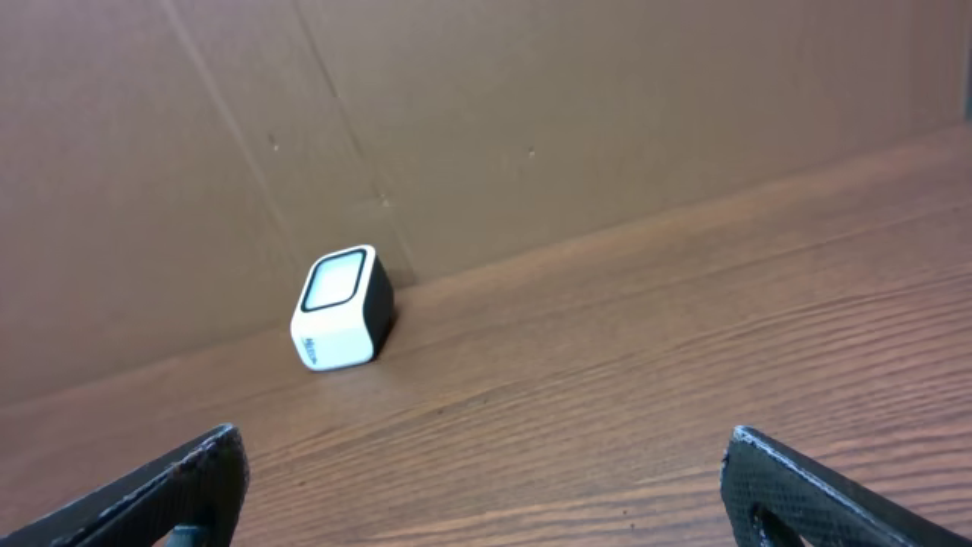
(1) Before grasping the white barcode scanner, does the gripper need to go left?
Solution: yep
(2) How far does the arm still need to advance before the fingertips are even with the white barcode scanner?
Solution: about 38.0 cm
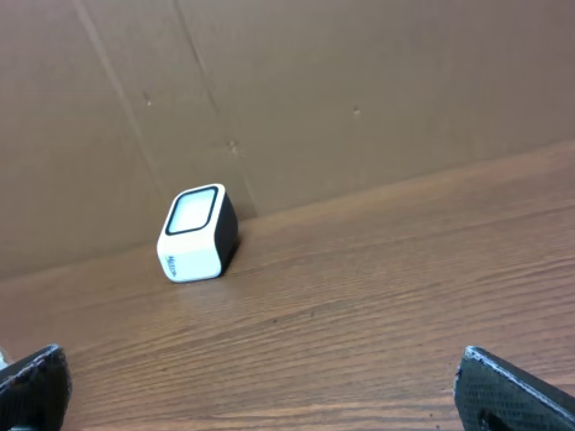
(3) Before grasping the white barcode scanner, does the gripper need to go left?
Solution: yep
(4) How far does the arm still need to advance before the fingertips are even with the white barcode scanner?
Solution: about 38.5 cm
